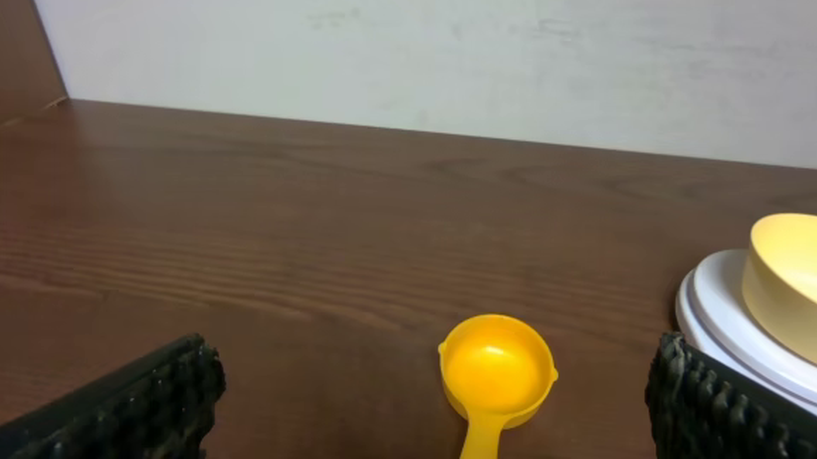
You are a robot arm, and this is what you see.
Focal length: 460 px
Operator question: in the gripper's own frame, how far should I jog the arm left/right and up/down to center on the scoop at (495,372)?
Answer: 3.6cm to the right, 14.8cm down
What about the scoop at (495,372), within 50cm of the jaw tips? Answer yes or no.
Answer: yes
